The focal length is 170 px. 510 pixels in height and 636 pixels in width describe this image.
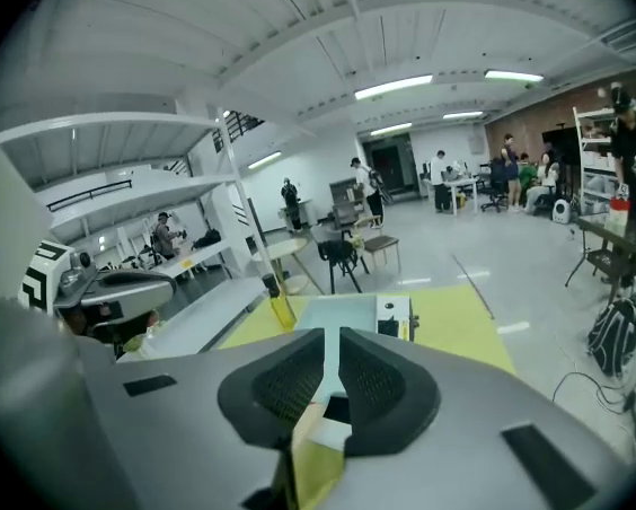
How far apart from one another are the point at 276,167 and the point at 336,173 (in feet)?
6.172

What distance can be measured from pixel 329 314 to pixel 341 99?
152.58 inches

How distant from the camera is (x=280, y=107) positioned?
8.328ft

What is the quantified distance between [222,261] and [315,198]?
12.419 ft

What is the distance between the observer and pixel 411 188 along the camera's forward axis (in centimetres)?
502.9

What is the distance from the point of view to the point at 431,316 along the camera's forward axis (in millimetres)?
391

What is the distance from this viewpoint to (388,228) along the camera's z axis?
352.6 cm

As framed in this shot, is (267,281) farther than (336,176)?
No

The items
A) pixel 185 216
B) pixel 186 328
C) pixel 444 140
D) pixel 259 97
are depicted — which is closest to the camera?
pixel 186 328

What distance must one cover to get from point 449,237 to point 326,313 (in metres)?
2.861

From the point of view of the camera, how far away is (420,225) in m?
3.177

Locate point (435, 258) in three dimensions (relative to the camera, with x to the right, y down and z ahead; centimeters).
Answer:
(154.1, 6.8, 195.0)

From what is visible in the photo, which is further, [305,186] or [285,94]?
[305,186]

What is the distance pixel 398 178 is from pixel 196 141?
5.634 m

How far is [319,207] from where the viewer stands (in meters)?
4.936

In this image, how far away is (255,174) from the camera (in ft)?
16.710

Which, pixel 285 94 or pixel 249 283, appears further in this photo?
pixel 285 94

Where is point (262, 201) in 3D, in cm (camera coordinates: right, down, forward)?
(-186.5, -175.3, 540.1)

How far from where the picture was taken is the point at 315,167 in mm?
4538

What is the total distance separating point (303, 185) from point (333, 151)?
1.292 m

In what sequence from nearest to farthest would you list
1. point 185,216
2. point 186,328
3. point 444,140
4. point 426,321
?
point 426,321 → point 186,328 → point 185,216 → point 444,140

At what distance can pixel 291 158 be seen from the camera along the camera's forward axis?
4.614 m

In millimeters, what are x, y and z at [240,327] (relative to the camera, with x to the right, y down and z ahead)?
(-296, 278, 606)
